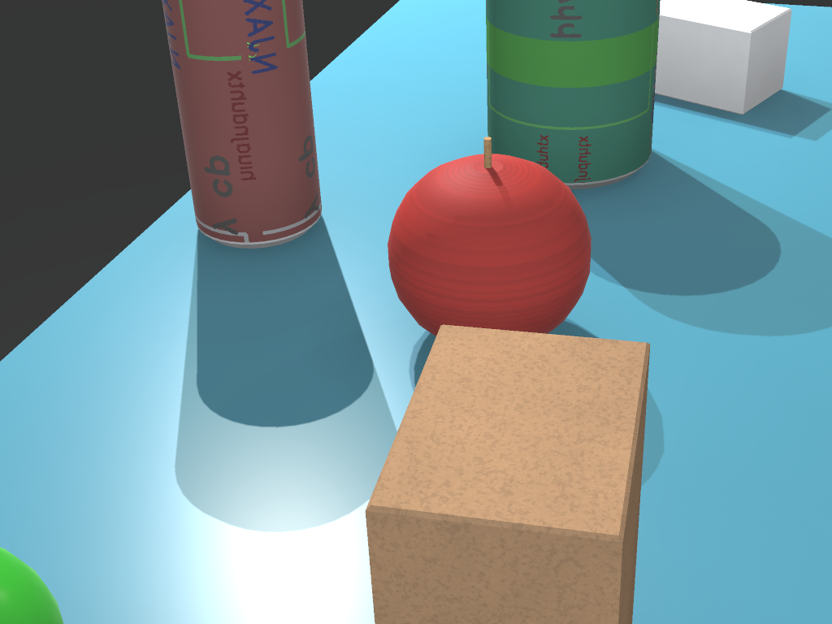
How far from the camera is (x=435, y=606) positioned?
0.23 metres

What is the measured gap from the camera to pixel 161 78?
260.4 cm

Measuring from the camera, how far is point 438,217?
0.40 meters

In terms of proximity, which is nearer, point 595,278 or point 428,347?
point 428,347

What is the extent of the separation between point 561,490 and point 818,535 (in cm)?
15.1

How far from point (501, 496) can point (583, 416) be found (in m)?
0.03

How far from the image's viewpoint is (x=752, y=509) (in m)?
0.36

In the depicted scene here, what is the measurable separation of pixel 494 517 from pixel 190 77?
29.7 centimetres

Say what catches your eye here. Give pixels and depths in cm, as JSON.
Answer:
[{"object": "box", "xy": [721, 52], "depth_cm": 59.3}]

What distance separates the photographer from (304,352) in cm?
43.8

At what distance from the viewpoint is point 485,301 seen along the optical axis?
0.40m

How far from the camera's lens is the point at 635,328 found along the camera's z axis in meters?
0.44

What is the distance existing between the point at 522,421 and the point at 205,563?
0.14 meters

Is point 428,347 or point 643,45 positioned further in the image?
point 643,45

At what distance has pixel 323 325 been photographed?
0.45 metres

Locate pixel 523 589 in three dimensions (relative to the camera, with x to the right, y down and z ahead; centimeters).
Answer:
(2.0, 5.1, 22.6)

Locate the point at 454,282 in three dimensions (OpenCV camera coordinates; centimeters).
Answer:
(1.2, -1.0, 39.8)

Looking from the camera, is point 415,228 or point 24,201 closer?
point 415,228
